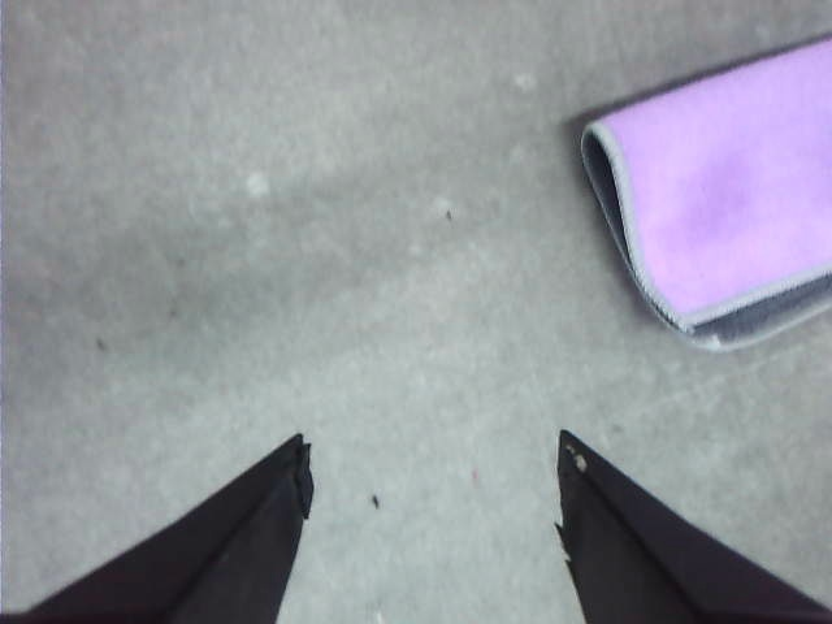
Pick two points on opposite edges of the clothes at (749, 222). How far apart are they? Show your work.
True size ≈ 12.2 cm
Edge pixels: (699, 79), (786, 327)
Apparent size = sqrt((786 - 699)^2 + (327 - 79)^2) = 263 px
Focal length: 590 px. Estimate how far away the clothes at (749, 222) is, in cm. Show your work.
Distance from the camera = focal length * true size / apparent size = 590 * 12.2 / 263 = 27.4 cm
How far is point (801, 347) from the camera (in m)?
0.296
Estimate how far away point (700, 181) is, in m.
0.268
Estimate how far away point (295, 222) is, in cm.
24.9
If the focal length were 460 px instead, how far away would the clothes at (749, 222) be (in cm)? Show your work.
Distance from the camera = focal length * true size / apparent size = 460 * 12.2 / 263 = 21.3 cm
